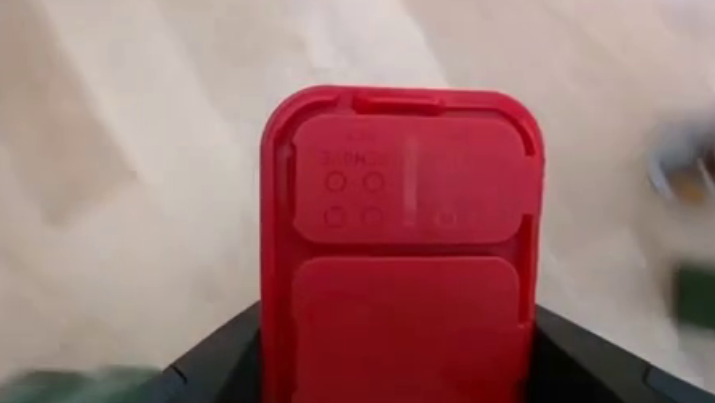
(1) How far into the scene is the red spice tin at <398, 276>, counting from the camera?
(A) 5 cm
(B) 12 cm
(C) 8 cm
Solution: (C)
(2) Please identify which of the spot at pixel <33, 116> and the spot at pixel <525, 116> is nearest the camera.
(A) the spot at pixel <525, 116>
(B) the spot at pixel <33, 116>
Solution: (A)
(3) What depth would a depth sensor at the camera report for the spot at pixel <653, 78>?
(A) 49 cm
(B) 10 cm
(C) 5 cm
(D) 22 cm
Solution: (D)
